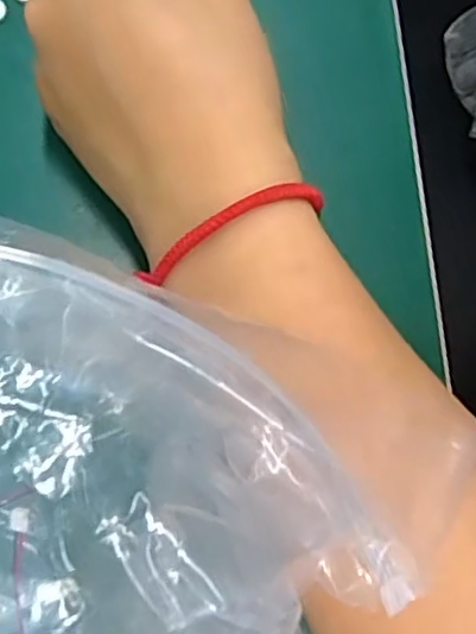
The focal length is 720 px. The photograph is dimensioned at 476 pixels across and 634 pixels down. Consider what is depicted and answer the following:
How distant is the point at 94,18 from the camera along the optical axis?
21.5 cm

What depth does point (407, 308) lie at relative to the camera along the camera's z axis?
10.73 inches

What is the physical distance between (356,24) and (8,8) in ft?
0.47

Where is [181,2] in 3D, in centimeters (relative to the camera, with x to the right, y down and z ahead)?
(-1.8, -9.6, 22.0)

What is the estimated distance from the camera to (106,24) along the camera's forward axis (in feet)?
0.70

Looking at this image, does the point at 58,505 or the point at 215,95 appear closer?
the point at 215,95

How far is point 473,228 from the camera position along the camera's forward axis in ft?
1.45

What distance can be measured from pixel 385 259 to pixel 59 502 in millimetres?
150

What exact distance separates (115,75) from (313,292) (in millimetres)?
88

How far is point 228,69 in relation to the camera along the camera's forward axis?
0.22 meters

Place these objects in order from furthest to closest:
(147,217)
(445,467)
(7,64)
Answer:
(7,64)
(147,217)
(445,467)

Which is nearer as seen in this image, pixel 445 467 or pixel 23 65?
pixel 445 467

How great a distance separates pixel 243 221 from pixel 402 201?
111mm

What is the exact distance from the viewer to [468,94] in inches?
18.39

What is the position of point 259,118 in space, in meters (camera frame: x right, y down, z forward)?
(0.006, -0.059, 0.216)

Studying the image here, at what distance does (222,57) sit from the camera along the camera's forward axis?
21.8 centimetres

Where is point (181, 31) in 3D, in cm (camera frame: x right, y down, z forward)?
(-1.7, -8.6, 21.7)

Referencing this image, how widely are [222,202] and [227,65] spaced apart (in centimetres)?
4.4

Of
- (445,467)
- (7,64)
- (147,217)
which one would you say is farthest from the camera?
(7,64)

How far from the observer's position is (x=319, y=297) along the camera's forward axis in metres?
0.20

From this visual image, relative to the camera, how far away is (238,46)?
22.0cm

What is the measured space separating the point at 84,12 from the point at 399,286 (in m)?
0.15
